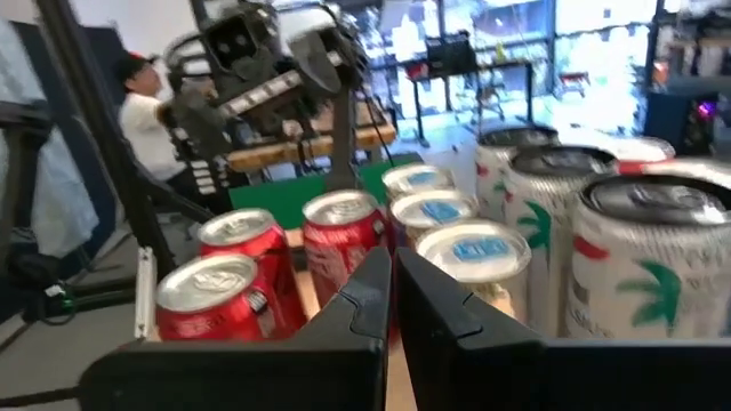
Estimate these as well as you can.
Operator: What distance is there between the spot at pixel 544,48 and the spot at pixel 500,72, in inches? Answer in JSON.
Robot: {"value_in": 21}
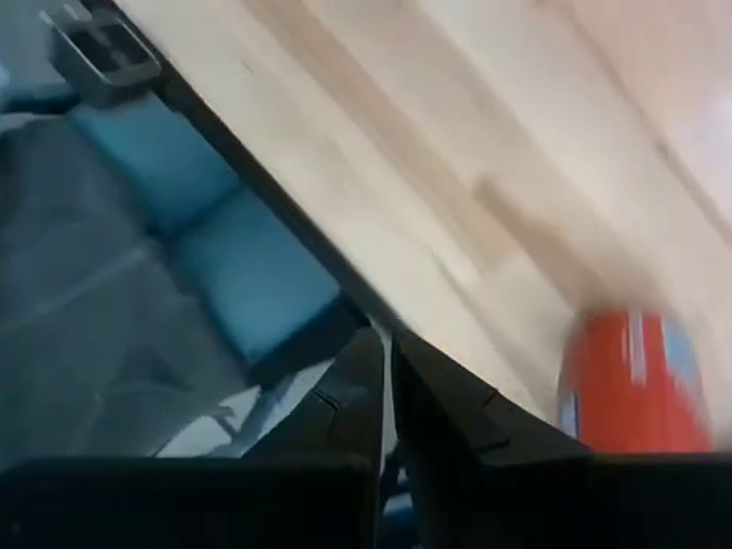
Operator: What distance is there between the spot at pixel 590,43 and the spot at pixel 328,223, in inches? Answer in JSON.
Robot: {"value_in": 7}
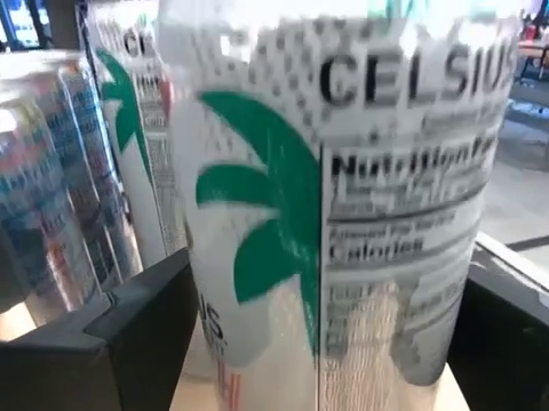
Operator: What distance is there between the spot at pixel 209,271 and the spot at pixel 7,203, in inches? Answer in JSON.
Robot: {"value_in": 2}
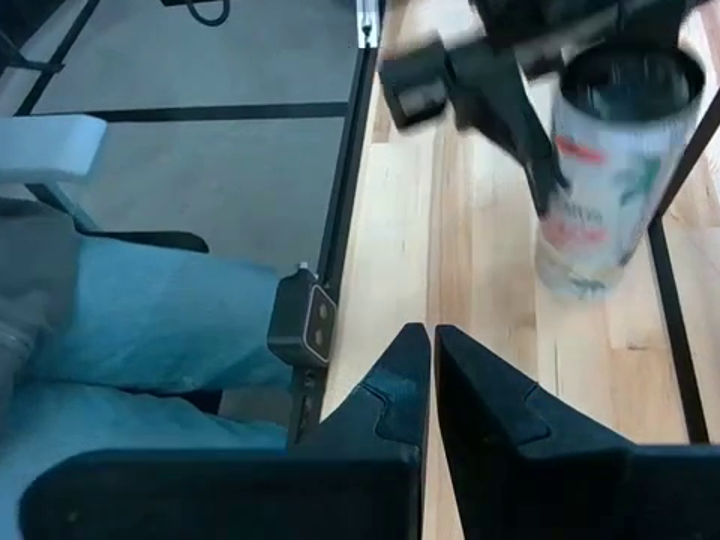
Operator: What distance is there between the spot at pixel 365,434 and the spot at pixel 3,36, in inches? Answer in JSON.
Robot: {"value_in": 101}
